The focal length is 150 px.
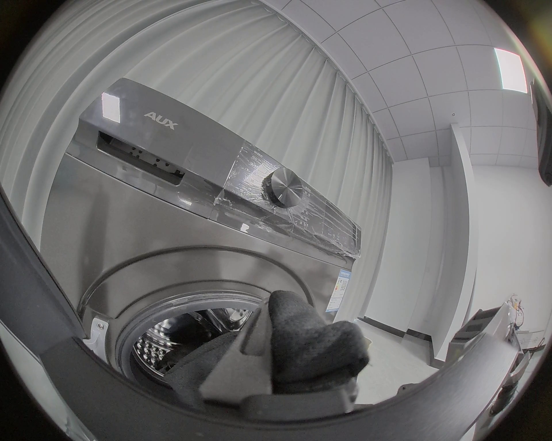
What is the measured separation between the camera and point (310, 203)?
259 millimetres

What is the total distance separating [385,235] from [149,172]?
9.081 ft

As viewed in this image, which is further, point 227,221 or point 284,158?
point 284,158

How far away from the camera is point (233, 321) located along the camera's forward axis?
505 millimetres

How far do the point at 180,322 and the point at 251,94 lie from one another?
1.15 meters

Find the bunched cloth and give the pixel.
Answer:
(313, 342)

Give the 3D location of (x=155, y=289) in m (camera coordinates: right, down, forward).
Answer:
(-0.148, 0.086, 0.143)

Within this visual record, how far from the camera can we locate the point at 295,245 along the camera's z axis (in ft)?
0.79

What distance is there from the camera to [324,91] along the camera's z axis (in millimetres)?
1108

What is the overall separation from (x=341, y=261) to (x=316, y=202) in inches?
6.35

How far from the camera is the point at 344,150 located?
1.26 meters

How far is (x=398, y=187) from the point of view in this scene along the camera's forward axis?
2.15m

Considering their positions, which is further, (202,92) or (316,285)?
(202,92)

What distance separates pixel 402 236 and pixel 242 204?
8.737 feet

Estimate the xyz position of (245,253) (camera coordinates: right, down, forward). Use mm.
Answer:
(-41, 46, 203)

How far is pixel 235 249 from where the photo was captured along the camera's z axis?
0.19 meters

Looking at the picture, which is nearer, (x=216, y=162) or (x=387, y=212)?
(x=216, y=162)

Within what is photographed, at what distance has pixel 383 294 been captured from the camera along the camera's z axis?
180.4 cm
